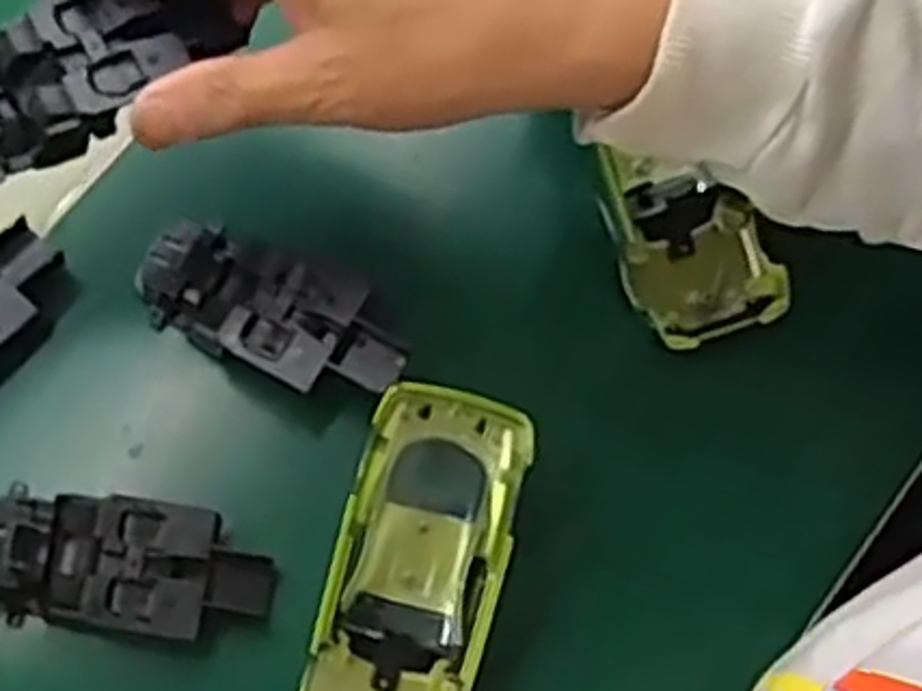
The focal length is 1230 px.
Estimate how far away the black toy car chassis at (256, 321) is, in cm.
43.0
